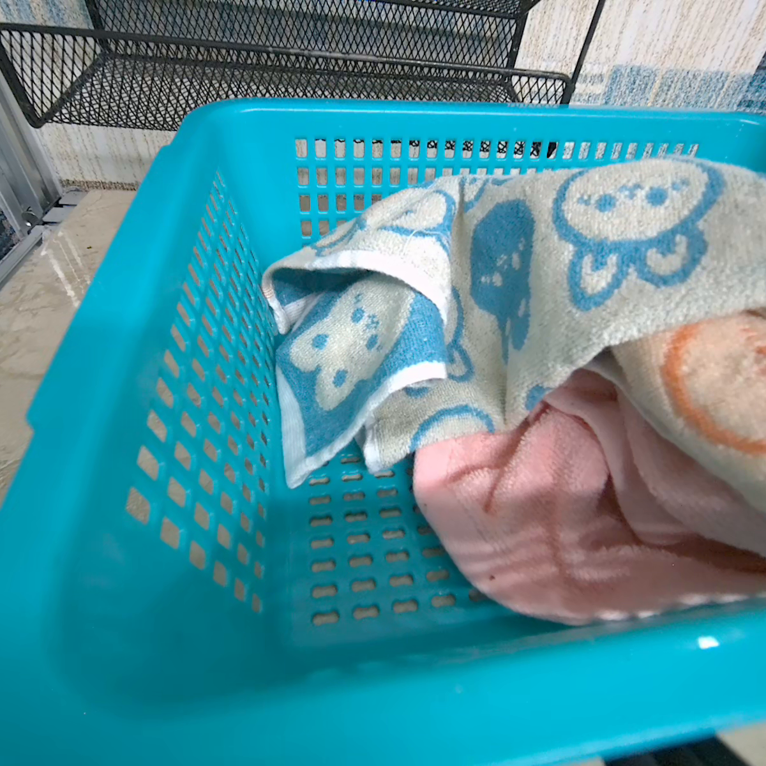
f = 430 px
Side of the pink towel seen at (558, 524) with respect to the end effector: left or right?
Right.
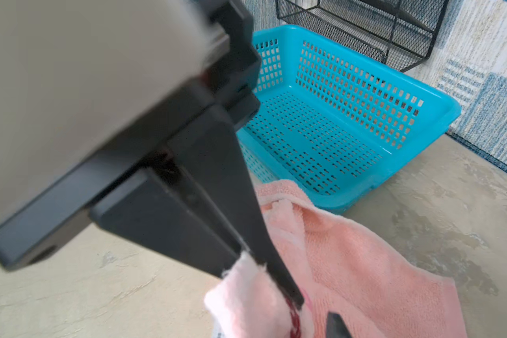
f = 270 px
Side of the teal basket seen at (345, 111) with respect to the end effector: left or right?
Right.
